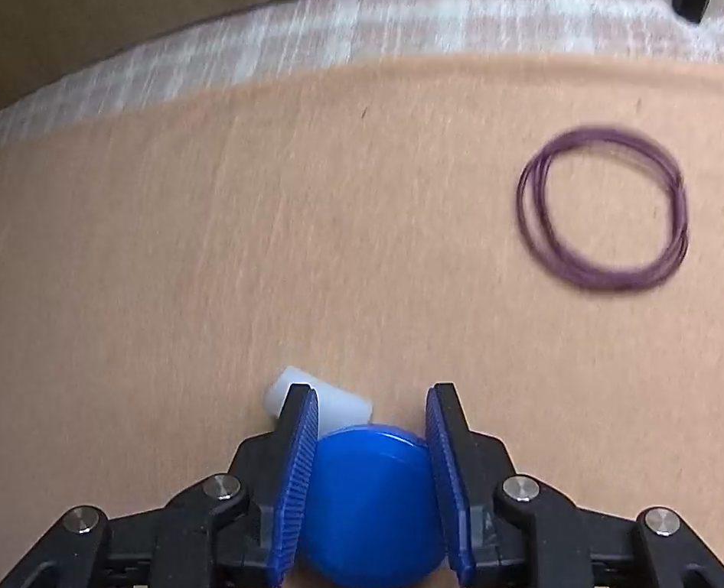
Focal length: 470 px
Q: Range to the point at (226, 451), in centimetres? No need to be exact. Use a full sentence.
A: In this image, the depth of the point at (226, 451) is roughly 16 cm.
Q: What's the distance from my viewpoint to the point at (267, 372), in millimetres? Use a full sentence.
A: The distance between the lens and the point at (267, 372) is 160 mm.
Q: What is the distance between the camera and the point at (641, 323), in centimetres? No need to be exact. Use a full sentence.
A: Looking through the camera, the point at (641, 323) is about 12 cm away.
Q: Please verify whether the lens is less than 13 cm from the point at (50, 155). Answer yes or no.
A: No.
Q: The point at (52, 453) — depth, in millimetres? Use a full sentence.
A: The distance between the lens and the point at (52, 453) is 201 mm.
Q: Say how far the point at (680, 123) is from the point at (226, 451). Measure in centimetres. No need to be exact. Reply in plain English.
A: Straight-line distance, the point at (680, 123) to the point at (226, 451): 19 cm.
